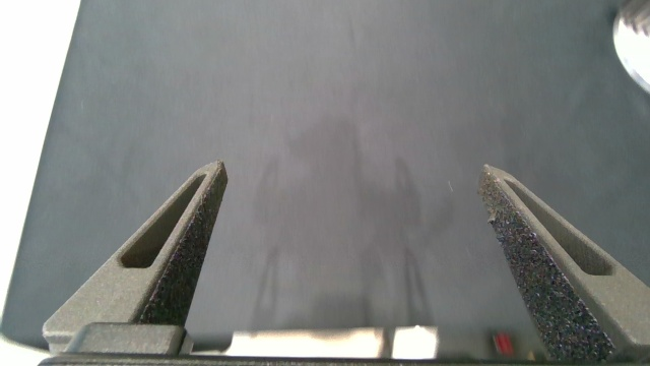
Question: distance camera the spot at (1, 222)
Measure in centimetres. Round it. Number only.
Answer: 27

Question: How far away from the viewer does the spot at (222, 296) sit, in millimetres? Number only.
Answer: 248

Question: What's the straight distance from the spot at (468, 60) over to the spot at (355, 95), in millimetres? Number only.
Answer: 111

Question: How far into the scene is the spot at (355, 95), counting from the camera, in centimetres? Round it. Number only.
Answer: 30

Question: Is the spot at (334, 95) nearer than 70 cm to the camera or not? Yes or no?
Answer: yes

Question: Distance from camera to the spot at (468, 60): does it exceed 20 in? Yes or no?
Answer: no

